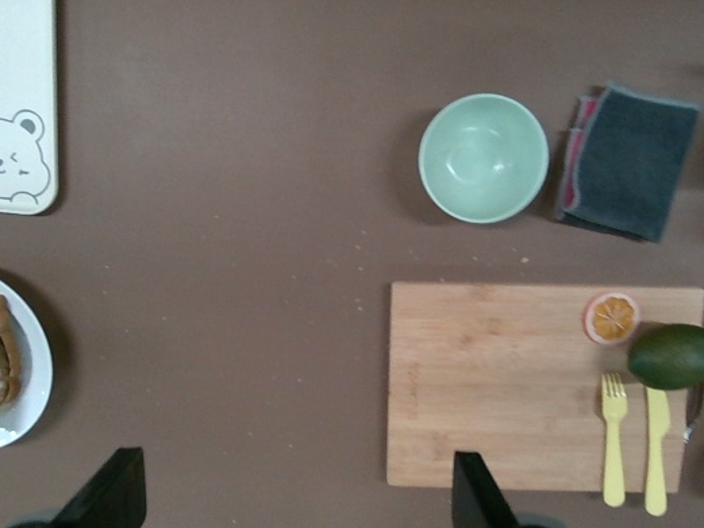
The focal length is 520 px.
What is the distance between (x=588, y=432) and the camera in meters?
0.58

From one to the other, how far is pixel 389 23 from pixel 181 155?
0.840 feet

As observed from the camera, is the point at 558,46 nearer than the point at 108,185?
Yes

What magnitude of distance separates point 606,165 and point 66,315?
60.7cm

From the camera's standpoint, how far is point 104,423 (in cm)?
61.2

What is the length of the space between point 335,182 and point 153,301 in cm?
24.6

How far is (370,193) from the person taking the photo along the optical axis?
559mm

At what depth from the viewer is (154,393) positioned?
1.980ft

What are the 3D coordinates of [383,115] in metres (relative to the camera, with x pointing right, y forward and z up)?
(0.032, 0.546, 0.154)

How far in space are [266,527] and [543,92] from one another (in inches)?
23.12

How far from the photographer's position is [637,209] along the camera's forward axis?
53.2 cm

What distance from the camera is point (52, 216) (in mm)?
573

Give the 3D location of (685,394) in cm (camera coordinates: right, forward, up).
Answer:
(36.5, 57.3, -14.3)

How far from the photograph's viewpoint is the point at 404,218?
0.56m

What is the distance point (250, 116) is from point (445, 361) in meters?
0.33

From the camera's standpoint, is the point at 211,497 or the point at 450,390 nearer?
the point at 450,390

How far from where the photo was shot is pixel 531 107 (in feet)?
1.77

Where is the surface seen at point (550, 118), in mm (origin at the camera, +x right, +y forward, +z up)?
(203, 542, 150)

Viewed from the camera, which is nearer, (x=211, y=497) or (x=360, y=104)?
(x=360, y=104)

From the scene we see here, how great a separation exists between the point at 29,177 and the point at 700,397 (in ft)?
2.56

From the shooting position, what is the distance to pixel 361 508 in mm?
620
